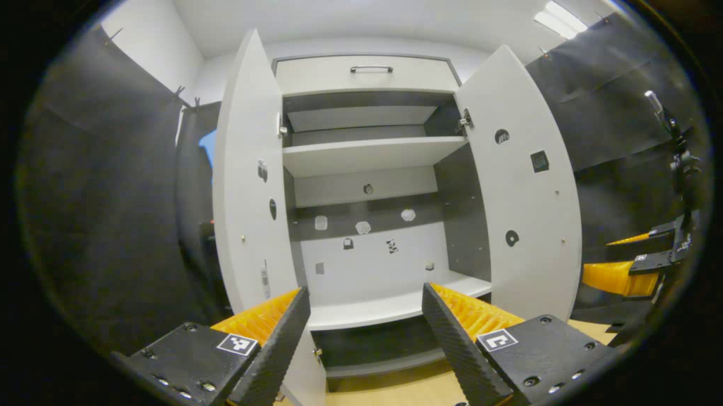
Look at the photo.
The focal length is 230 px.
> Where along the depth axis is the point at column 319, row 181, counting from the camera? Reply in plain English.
It's roughly 71.6 centimetres from the lens.
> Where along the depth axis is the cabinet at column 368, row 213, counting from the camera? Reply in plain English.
It's roughly 72.2 centimetres from the lens.
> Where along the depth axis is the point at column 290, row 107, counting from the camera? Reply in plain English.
It's roughly 51.7 centimetres from the lens.
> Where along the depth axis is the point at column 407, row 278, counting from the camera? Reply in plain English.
It's roughly 70.8 centimetres from the lens.
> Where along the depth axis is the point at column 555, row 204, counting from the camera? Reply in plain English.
It's roughly 27.6 centimetres from the lens.
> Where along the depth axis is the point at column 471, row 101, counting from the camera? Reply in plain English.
It's roughly 45.4 centimetres from the lens.
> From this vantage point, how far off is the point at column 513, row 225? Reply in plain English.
Estimated at 39.6 centimetres.
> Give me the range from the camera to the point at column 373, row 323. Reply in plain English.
43.0 centimetres from the camera.
